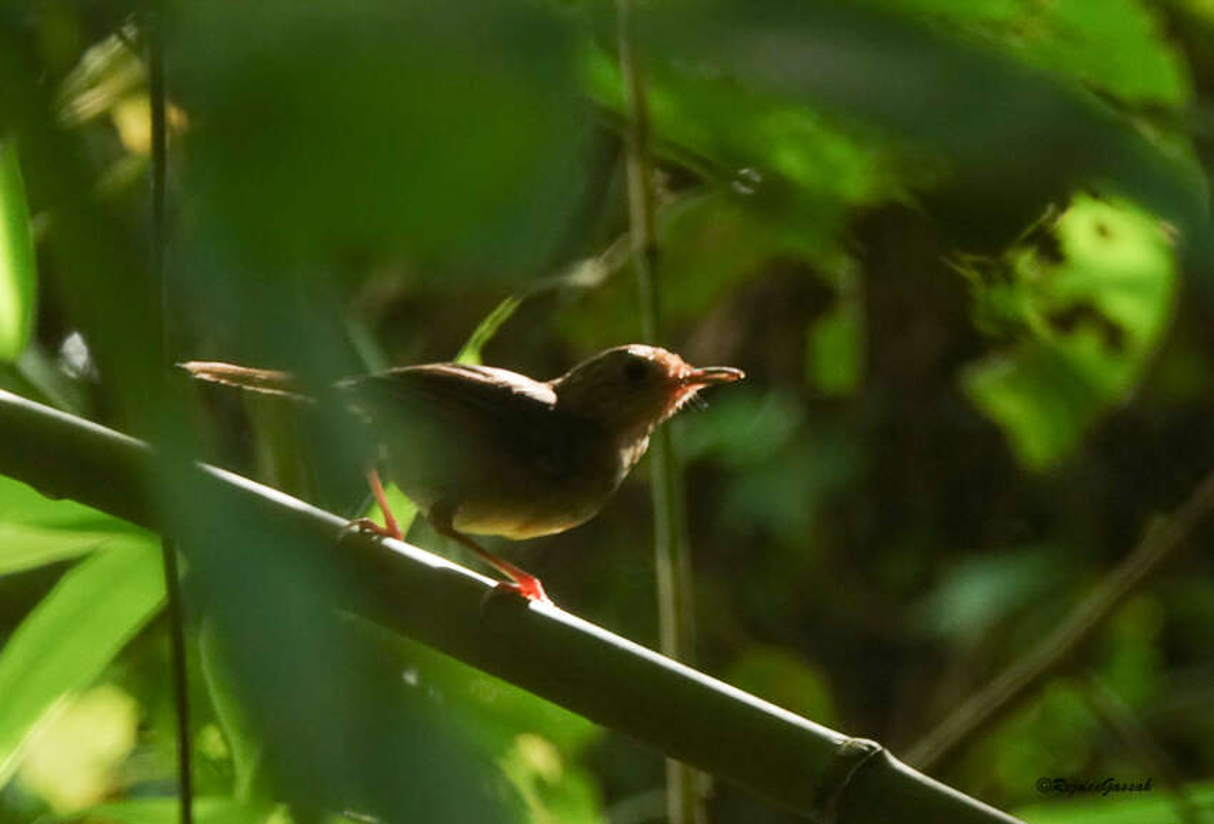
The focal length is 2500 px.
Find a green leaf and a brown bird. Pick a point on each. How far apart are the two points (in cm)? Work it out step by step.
Green leaf: pixel (1076, 329), depth ≈ 65.8 cm
Brown bird: pixel (503, 439), depth ≈ 63.3 cm
Gap across the image ≈ 15.3 cm
Depth gap = 65.8 - 63.3 = 2.5 cm
Straight-line distance = √(gap across the image² + depth gap²) = √(15.3² + 2.5²) = 15.5 cm
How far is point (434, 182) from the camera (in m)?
0.280
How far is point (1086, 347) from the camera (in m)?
0.663
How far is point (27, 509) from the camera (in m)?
0.525
